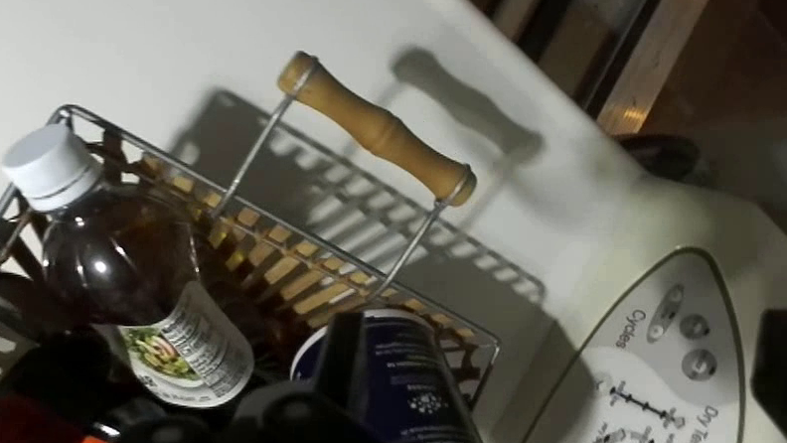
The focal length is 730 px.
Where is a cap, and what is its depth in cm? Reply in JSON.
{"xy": [50, 165], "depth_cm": 28.7}
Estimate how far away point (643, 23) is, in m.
1.590
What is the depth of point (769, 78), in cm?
177.5
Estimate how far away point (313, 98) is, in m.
0.334
